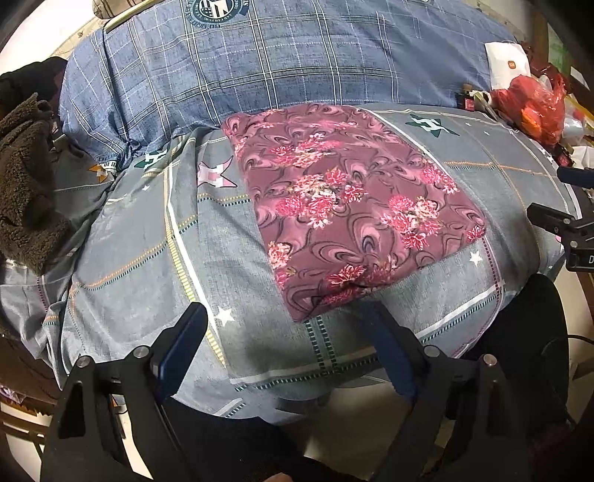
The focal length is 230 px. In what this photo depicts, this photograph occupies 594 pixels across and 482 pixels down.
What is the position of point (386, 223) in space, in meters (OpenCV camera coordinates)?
(0.084, -0.017, 0.182)

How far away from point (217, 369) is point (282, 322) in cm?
7.4

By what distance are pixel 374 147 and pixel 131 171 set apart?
1.595 ft

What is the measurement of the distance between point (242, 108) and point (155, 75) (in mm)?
250

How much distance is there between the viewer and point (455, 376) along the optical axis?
0.05m

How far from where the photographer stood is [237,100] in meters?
0.43

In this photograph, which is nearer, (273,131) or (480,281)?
(480,281)

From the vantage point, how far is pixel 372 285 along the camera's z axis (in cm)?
17.2

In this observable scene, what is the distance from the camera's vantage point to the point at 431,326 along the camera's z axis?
17.1 cm

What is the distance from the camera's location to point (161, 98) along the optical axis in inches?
15.69

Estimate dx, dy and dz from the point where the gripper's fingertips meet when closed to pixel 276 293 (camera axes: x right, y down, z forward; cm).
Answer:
(-0.9, 0.8, 6.1)

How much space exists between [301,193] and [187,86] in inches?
17.22

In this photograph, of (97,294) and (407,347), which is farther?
(97,294)

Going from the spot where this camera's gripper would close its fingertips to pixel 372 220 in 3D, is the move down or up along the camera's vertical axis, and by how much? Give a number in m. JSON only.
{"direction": "up", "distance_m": 0.055}

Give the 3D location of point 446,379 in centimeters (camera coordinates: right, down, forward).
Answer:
(5.2, 4.5, 5.2)

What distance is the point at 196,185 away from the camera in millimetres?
294

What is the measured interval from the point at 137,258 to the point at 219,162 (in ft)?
0.61

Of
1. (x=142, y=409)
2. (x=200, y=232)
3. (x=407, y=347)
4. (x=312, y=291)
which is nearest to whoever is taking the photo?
(x=142, y=409)

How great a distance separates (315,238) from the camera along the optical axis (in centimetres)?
18.0

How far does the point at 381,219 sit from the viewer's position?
183 millimetres

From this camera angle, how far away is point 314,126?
0.878 feet

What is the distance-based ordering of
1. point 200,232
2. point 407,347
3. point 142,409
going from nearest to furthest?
point 142,409 < point 407,347 < point 200,232

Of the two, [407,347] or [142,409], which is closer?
[142,409]

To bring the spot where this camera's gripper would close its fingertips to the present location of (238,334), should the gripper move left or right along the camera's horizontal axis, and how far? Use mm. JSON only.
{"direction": "left", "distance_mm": 41}

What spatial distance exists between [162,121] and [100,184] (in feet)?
0.67

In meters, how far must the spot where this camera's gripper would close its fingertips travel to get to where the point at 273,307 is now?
0.06

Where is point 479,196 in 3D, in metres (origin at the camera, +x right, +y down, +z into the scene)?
(0.241, -0.059, 0.208)
